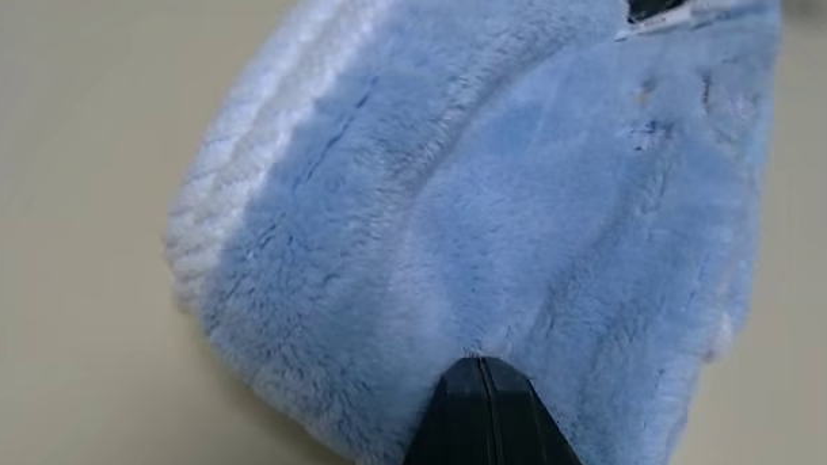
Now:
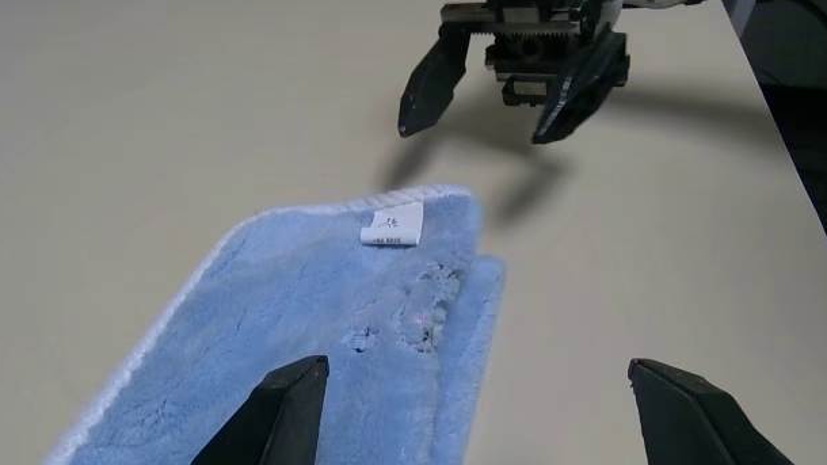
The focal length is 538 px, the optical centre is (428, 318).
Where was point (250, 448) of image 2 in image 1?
on the gripper
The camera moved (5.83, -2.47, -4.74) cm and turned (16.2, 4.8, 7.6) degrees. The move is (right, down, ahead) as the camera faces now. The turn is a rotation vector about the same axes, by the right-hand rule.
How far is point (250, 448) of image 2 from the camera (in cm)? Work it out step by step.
Match in image 1: it moves with the camera, so can't triangulate
Estimated depth ~ 8.5 cm
